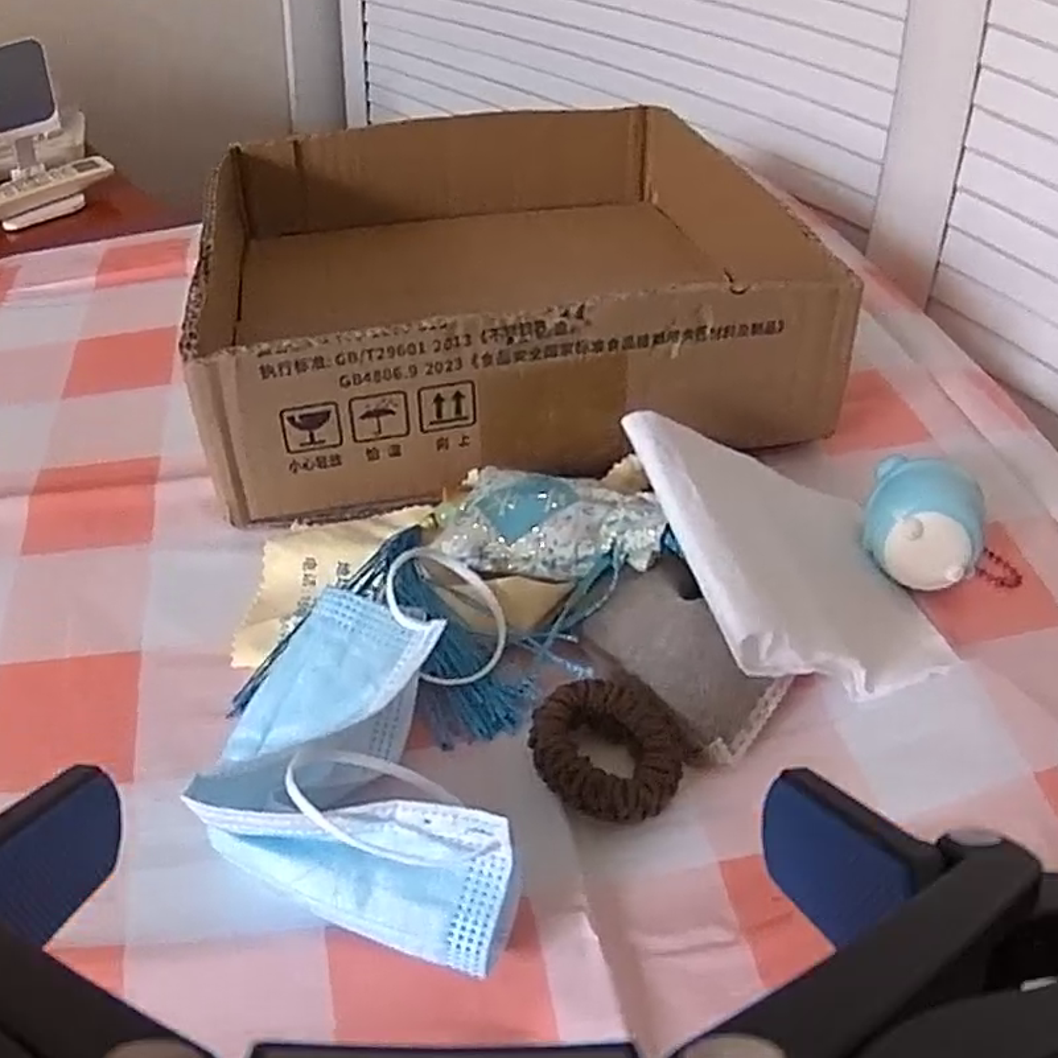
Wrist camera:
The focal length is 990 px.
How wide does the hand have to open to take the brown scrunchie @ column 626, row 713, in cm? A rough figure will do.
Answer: The brown scrunchie @ column 626, row 713: about 4 centimeters.
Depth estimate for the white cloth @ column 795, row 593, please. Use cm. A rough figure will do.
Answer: That's 29 centimeters.
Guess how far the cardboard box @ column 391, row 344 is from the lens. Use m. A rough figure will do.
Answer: Close to 0.32 meters.
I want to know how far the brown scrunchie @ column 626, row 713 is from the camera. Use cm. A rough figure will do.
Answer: It's 28 centimeters away.
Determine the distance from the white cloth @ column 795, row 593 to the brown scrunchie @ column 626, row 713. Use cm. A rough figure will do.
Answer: About 6 centimeters.
